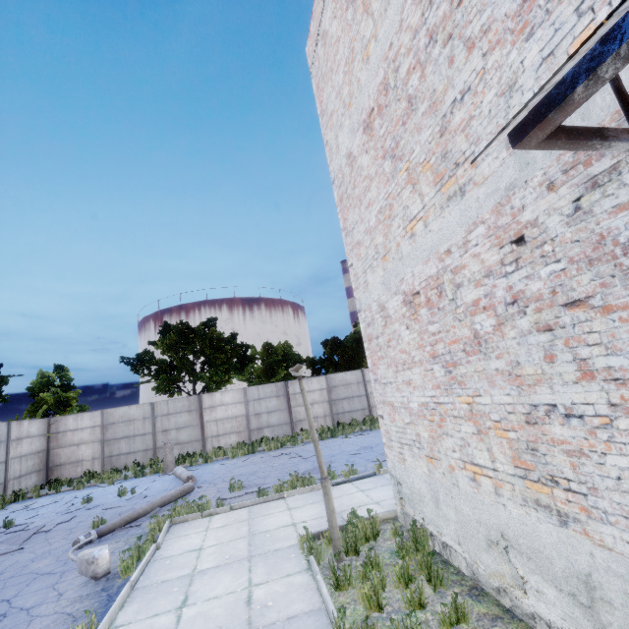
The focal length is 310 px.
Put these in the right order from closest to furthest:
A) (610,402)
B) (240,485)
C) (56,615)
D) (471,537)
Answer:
(610,402) < (471,537) < (56,615) < (240,485)

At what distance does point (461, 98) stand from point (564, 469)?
399 centimetres

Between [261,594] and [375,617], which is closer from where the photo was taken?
[375,617]

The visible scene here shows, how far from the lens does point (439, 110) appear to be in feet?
13.0

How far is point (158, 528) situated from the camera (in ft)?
25.8

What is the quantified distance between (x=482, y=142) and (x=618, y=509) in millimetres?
3549

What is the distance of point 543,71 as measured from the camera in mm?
2668

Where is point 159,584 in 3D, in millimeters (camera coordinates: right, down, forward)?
(-2713, 4728, 5512)

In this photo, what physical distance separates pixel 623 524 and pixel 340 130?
7836mm

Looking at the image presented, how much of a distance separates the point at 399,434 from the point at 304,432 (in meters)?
15.5

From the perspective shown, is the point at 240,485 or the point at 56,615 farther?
the point at 240,485

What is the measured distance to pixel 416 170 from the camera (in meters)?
4.59

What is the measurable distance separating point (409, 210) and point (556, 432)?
11.2 ft

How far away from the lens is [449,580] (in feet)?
13.7

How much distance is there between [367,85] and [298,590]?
8.50m

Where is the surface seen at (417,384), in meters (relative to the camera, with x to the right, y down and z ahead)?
(1.69, 1.16, 5.18)

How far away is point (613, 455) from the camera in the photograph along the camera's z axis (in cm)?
246

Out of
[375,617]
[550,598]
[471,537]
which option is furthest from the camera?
[471,537]

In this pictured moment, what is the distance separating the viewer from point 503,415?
348 centimetres

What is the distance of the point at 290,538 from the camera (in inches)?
254

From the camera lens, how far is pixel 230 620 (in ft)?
14.1

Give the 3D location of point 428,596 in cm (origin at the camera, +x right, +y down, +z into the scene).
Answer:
(151, 370, 414)
